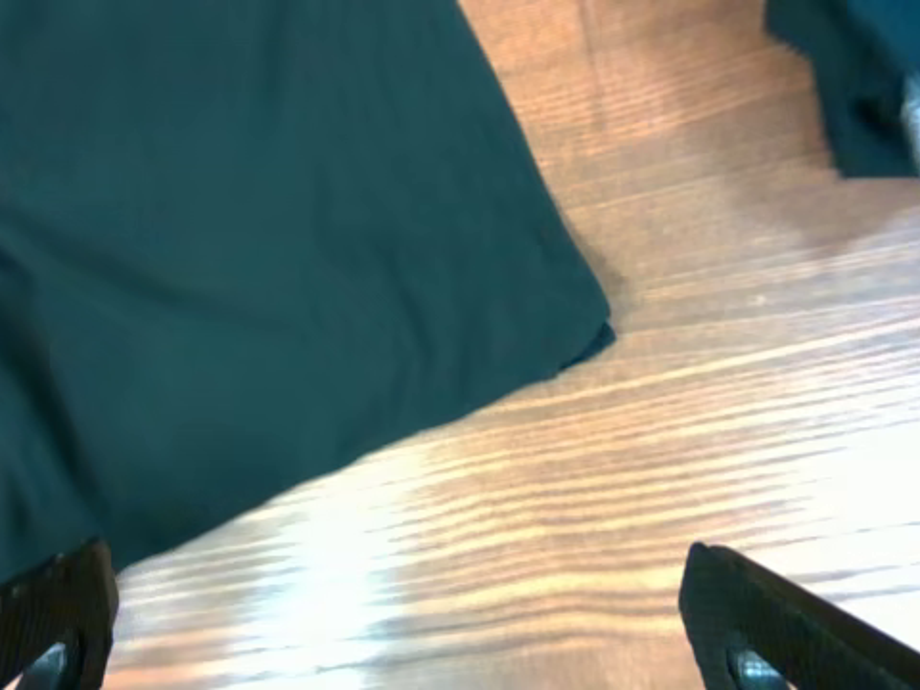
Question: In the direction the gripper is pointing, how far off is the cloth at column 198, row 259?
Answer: approx. 28.1 cm

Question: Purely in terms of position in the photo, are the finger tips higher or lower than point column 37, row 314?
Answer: lower

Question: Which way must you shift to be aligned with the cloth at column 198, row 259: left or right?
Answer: left

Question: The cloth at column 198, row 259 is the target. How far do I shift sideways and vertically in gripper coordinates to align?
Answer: left by 12.8 cm and down by 3.6 cm

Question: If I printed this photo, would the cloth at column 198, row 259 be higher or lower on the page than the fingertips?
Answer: higher

